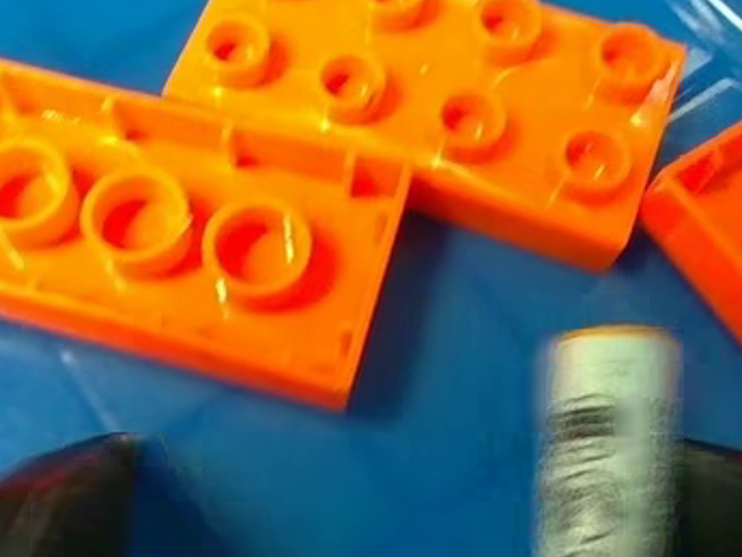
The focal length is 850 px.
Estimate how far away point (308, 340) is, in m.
0.103
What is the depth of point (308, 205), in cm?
10.8
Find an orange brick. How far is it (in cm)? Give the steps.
Pixel: (521, 108)
Edge pixels: (204, 10), (651, 159)
Size in the image = sqrt((651 - 204)**2 + (159 - 10)**2) = 471 px
Real size ~ 6.2 cm
Distance = focal length * real size / size in the image = 850 * 6.2 / 471 = 11.2 cm
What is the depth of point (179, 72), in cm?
11.3
